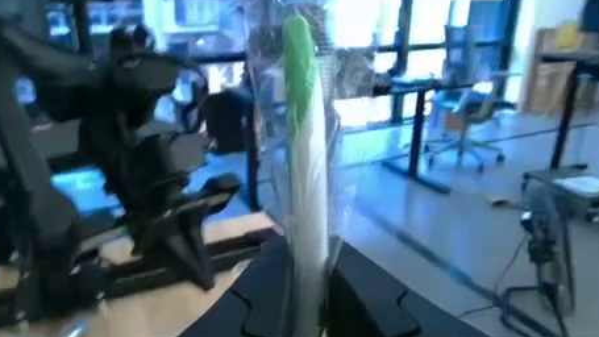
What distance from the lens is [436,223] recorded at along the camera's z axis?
2785 millimetres

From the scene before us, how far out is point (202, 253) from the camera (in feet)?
1.282

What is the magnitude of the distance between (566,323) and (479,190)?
4.827 feet

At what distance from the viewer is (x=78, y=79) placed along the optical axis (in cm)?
39.6

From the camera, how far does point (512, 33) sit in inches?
200.09

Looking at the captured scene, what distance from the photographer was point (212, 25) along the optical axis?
3.583m

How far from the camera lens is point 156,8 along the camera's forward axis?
3.394 metres

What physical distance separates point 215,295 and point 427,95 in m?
2.903

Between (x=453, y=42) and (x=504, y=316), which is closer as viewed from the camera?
(x=504, y=316)

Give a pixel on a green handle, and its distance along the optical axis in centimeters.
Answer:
[299,138], 8.3 centimeters

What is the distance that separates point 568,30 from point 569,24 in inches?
1.55

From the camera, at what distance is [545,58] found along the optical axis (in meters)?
2.838

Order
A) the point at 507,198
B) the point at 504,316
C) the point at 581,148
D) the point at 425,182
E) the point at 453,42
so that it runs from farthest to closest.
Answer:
the point at 581,148 → the point at 453,42 → the point at 425,182 → the point at 507,198 → the point at 504,316

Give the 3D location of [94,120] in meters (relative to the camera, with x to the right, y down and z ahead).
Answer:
(-0.196, -0.046, 0.393)

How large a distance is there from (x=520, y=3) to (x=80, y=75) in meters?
5.600

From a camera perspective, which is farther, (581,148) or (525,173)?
(581,148)

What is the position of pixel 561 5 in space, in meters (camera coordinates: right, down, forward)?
(2.744, -1.709, 4.681)

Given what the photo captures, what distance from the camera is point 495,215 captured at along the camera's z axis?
2.889m
